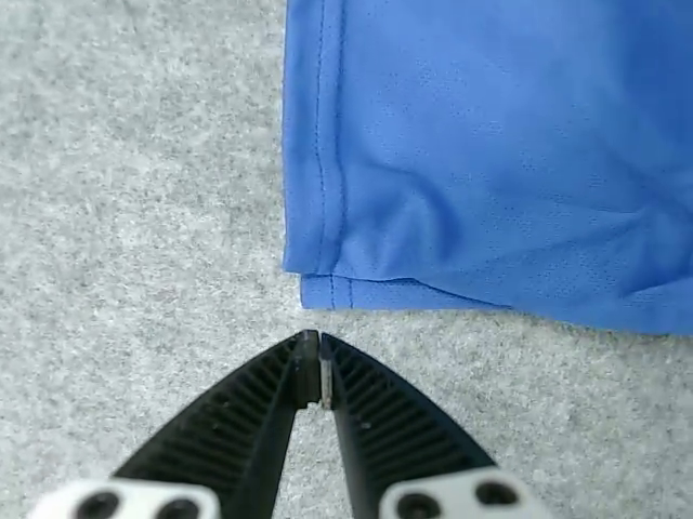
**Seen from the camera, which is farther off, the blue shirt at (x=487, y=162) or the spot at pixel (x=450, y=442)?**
The blue shirt at (x=487, y=162).

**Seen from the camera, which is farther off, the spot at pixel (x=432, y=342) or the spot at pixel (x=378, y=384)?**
The spot at pixel (x=432, y=342).

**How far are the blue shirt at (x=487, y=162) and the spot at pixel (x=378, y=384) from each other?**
Around 3.4 inches.

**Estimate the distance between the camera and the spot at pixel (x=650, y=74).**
Around 5.9 inches.

